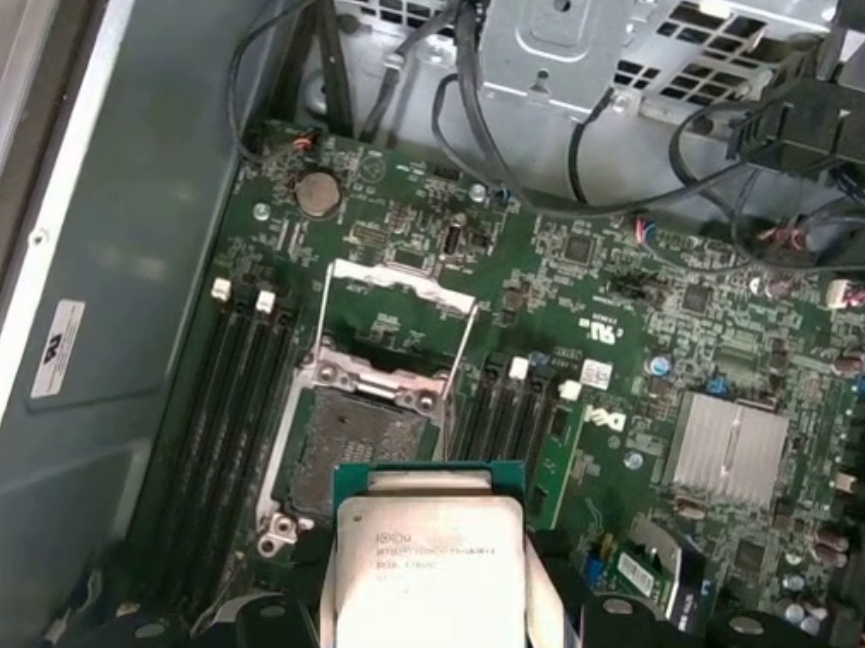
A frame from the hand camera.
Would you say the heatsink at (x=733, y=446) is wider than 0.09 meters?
no

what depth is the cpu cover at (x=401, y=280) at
0.315 meters or so.

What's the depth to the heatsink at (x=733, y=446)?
Looks like 0.299 meters.

